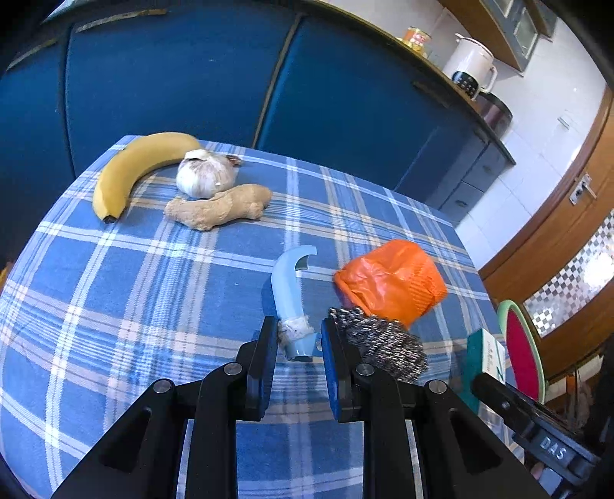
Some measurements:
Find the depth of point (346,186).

It's roughly 29.1 centimeters from the lens.

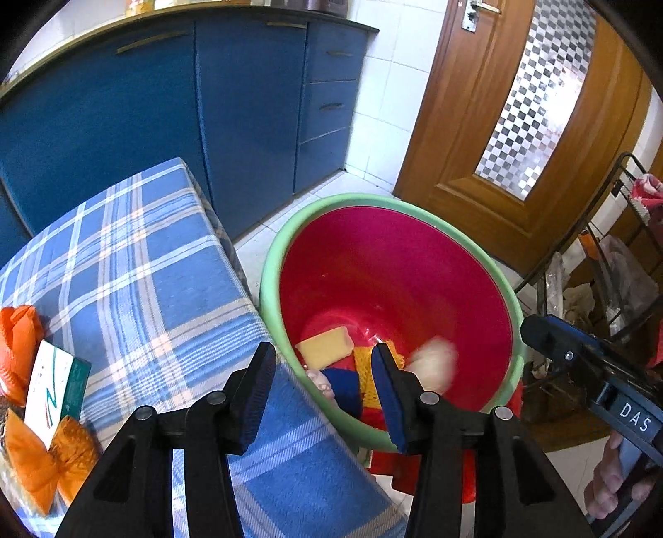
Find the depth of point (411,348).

It's roughly 39.4 centimeters from the lens.

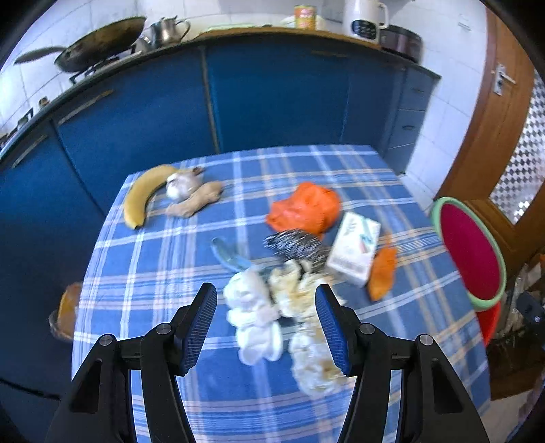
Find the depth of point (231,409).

It's roughly 14.1 centimeters from the lens.

